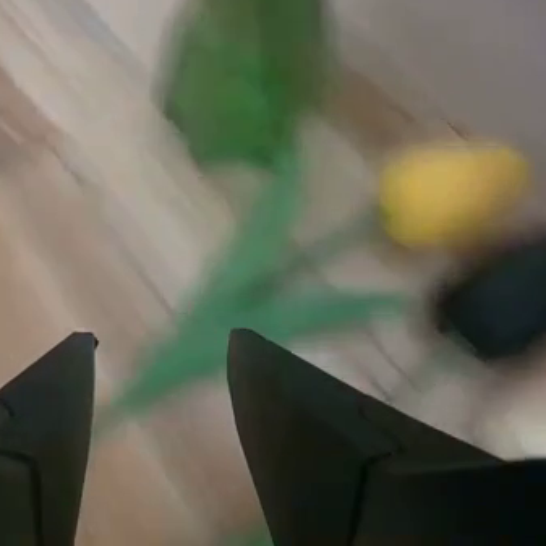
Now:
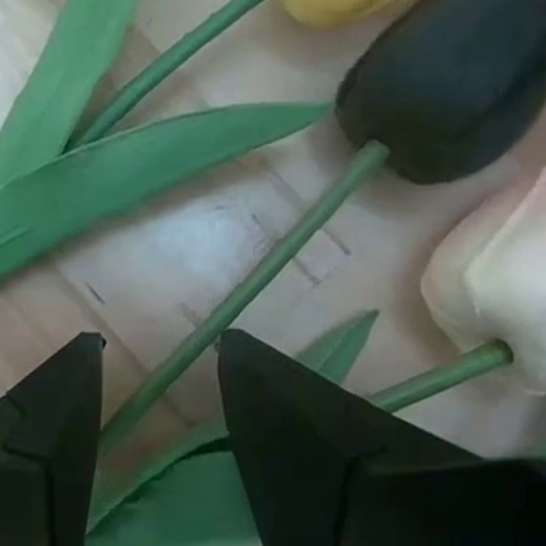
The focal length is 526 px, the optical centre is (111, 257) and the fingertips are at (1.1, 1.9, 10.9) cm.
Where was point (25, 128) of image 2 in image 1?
[210, 280]
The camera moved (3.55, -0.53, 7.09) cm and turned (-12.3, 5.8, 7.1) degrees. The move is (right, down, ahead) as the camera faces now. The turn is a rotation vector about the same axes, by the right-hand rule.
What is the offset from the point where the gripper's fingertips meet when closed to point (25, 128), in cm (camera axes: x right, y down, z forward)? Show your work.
Same point in image 1: (210, 280)
Lens distortion: small
Without the rotation = (210, 280) rotated by (12.3, -5.8, -7.1) degrees = (152, 158)
Shift in x = 152 - 25 = 127 px
Pixels from centre = 152 - 111 = 41 px
Depth = (focal length * move right - pixels from centre * move ahead) / shift = (526 * 3.55 - 41 * 7.09) / 127 = (1867.3 - 290.69) / 127 = 1576.61 / 127 = 12.4 cm
Right of the camera = (x - centre x) * depth / focal length = (25 - 111) * 12.4 / 526 = -2.0 cm
Down from the camera = (y - centre y) * depth / focal length = (128 - 257) * 12.4 / 526 = -3.0 cm
Offset = (right, down, depth) - fingertips = (-2.0, -3.0, 12.4) - (1.1, 1.9, 10.9) = (-3.1, -4.9, 1.5) cm
Between the fingers? no
